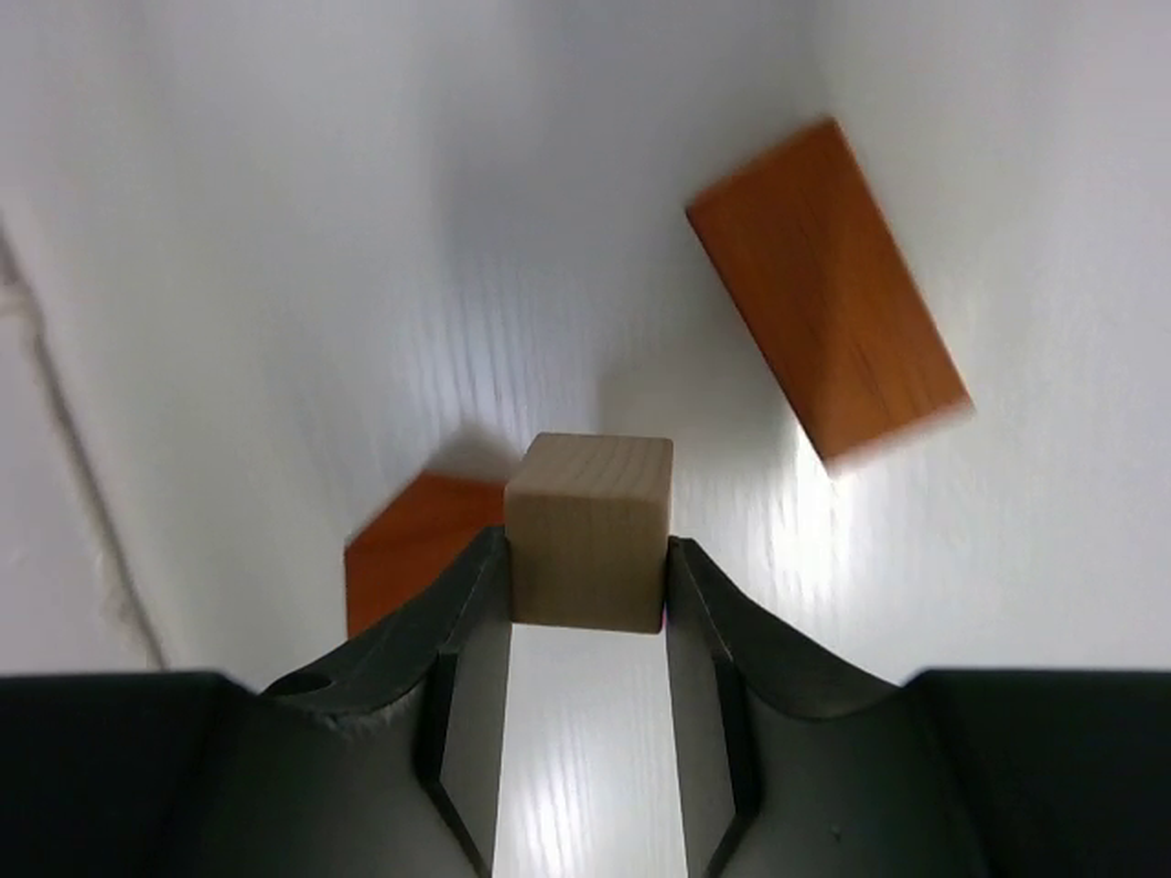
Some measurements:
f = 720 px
### narrower than 1.2 cm, the larger tan block at column 588, row 502? Reply YES or NO.
NO

### Hey, how wide's the reddish-brown wood block at column 798, row 242? [centimetres] Answer in a sentence.
The width across the reddish-brown wood block at column 798, row 242 works out to 2.9 cm.

### how long the reddish-brown wood block at column 798, row 242 in real life
[centimetres] Answer in a sentence.
At its longest, the reddish-brown wood block at column 798, row 242 measures roughly 5.7 cm.

